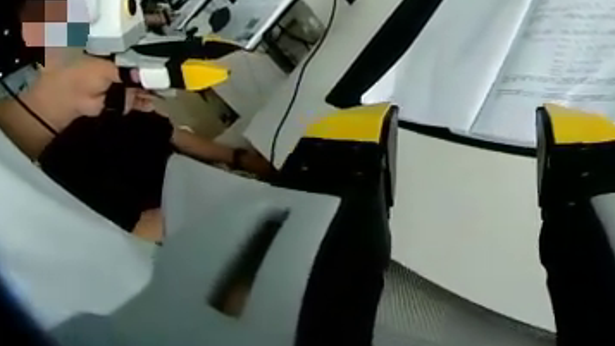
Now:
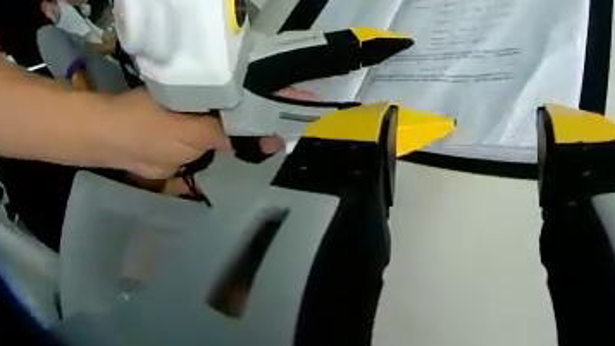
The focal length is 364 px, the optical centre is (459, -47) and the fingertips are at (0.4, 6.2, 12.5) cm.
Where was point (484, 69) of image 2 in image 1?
[598, 92]
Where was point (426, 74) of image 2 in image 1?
[550, 93]
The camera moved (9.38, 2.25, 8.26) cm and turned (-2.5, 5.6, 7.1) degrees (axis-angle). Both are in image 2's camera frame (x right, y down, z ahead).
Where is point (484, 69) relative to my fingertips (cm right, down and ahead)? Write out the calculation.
Match in image 1: (598, 92)
Lens distortion: too large to triangulate
Depth by eye: about 22.7 cm
Right of the camera: about 1.7 cm
Down from the camera: about 7.6 cm
Offset = (right, down, depth) - fingertips = (1.7, 7.6, 22.7) - (0.4, 6.2, 12.5) = (1.3, 1.4, 10.2) cm
Between the fingers? no
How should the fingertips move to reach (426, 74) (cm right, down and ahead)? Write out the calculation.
Match in image 1: (550, 93)
Lens distortion: too large to triangulate
Depth by eye: about 25.3 cm
Right of the camera: about -2.4 cm
Down from the camera: about 8.8 cm
Offset = (right, down, depth) - fingertips = (-2.4, 8.8, 25.3) - (0.4, 6.2, 12.5) = (-2.8, 2.6, 12.8) cm
Between the fingers? no
